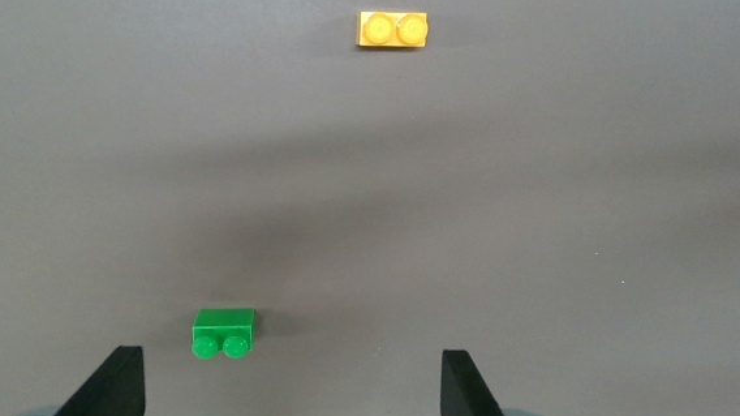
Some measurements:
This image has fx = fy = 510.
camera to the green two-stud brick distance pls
About 21.4 inches.
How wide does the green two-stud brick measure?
About 1.8 inches.
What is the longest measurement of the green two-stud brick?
About 2.6 inches.
